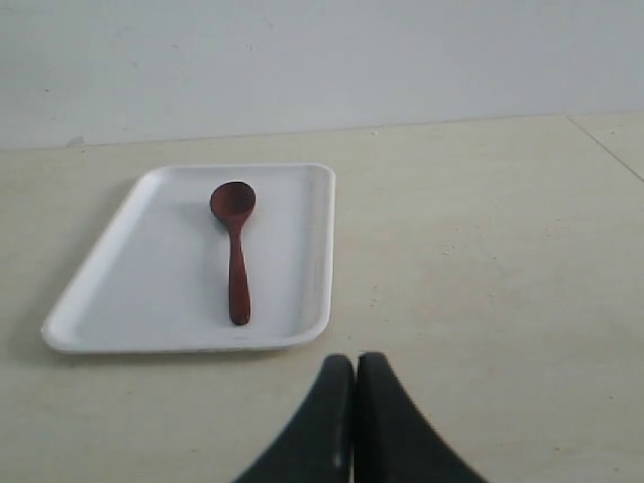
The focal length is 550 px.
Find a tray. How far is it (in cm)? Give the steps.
Pixel: (149, 290)
Edges: (84, 260), (331, 256)
Apparent size = sqrt((331 - 84)^2 + (260 - 256)^2) = 247 px
True size ≈ 19.7 cm
Depth = focal length * true size / apparent size = 550 * 19.7 / 247 = 43.9 cm
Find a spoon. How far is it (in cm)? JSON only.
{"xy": [234, 198], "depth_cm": 51.5}
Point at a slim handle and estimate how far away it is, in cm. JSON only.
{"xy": [239, 296], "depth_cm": 40.8}
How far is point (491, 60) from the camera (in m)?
0.651
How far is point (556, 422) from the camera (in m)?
0.325
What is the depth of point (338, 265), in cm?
45.3
